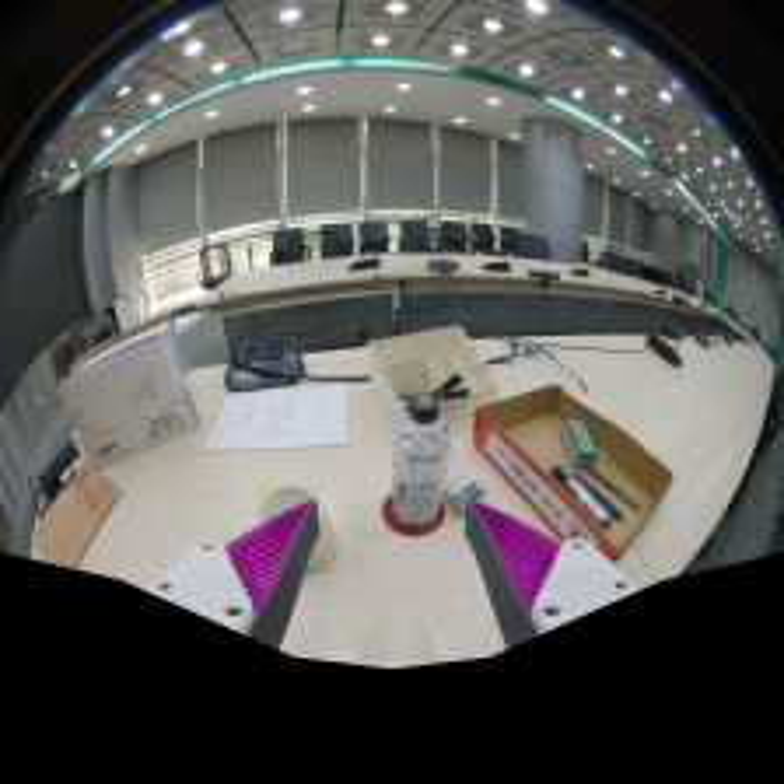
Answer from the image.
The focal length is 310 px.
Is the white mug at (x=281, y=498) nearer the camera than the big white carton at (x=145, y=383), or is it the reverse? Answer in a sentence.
The nearer to the camera, of the white mug at (x=281, y=498) and the big white carton at (x=145, y=383), is the white mug.
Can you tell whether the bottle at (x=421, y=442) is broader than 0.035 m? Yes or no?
yes
